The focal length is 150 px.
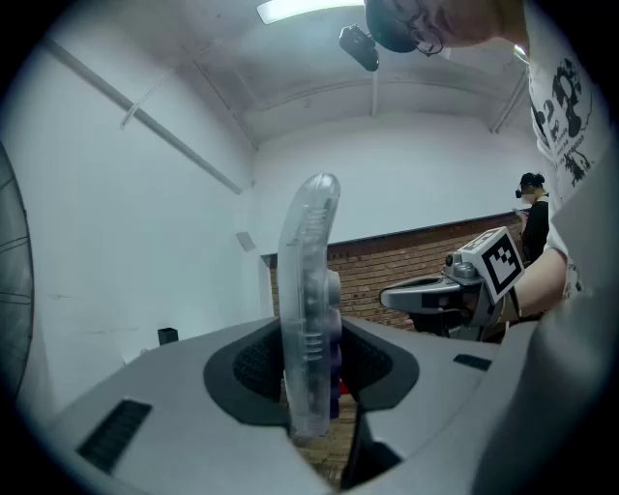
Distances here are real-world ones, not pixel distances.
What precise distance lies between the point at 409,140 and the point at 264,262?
7.640 feet

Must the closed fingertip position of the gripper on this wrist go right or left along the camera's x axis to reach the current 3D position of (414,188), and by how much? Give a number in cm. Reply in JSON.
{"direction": "right", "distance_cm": 110.4}

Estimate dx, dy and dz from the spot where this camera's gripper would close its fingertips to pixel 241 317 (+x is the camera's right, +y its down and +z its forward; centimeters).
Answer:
(-69.2, 66.5, 118.9)

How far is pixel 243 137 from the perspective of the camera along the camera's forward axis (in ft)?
5.152

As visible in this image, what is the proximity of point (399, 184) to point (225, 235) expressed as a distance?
6.086ft

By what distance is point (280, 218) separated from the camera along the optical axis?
62.83 inches

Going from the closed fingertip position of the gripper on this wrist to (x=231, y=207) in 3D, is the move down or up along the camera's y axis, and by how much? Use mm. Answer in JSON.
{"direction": "up", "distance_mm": 462}

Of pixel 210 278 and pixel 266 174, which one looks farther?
pixel 266 174

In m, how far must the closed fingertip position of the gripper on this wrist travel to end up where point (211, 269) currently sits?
1.281

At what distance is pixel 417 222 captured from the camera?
1254 mm

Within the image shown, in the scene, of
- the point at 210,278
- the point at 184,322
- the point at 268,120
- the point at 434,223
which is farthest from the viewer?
the point at 268,120

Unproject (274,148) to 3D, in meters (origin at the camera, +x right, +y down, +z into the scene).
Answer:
(-0.519, -1.428, 1.871)

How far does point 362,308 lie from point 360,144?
6.185 feet

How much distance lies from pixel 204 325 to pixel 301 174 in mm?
1792

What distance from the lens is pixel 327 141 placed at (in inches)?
65.20

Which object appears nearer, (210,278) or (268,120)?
(210,278)

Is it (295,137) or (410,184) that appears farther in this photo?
(295,137)

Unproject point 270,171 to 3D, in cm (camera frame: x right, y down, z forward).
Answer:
(-52.3, -99.0, 178.2)

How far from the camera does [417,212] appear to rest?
1265 mm

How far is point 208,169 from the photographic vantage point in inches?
43.32

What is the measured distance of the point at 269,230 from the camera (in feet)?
5.241

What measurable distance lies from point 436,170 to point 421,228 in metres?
0.781

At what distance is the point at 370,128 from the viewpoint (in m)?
1.544

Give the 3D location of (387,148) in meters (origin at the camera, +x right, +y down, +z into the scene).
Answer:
(0.930, -1.174, 1.441)

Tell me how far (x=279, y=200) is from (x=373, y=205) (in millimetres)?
1049

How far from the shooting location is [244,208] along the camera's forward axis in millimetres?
1543

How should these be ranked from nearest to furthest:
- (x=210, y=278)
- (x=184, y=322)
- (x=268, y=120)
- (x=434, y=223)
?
(x=184, y=322), (x=210, y=278), (x=434, y=223), (x=268, y=120)
